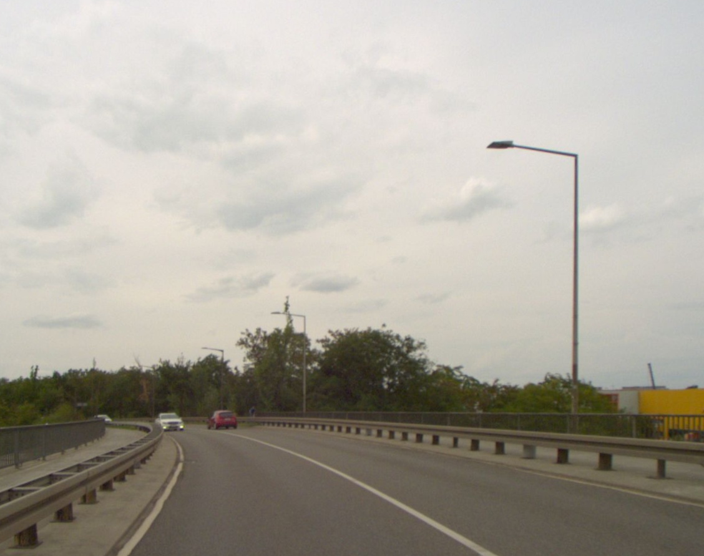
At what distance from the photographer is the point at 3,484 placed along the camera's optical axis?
9.79 m

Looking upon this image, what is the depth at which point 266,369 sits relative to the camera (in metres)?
50.3

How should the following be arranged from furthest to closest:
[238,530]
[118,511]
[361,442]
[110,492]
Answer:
[361,442] → [110,492] → [118,511] → [238,530]

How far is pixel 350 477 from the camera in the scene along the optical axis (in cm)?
1064

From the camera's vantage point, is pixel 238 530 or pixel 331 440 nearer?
pixel 238 530

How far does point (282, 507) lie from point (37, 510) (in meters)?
4.61

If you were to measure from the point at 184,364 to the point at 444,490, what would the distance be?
63.1m

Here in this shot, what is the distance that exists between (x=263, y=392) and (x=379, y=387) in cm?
1337

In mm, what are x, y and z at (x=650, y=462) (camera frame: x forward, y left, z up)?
(11712, -5818, -3654)

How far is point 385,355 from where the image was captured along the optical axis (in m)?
45.4

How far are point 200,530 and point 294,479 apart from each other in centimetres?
379

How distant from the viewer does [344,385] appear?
150 ft

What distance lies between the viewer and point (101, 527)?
661 cm

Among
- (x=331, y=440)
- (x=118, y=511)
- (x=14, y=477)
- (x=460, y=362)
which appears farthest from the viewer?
(x=460, y=362)

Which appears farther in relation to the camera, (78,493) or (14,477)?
(14,477)

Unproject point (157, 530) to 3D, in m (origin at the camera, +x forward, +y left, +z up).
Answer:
(6.84, 2.59, -3.30)

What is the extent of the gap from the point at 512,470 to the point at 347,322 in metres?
46.7

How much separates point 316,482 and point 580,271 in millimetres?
10937

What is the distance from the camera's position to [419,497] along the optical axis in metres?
8.33

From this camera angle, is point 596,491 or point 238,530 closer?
point 238,530

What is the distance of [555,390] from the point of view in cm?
5147

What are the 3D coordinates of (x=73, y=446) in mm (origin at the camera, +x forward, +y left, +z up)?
(17337, 9358, -5427)

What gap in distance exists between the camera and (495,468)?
11768 millimetres
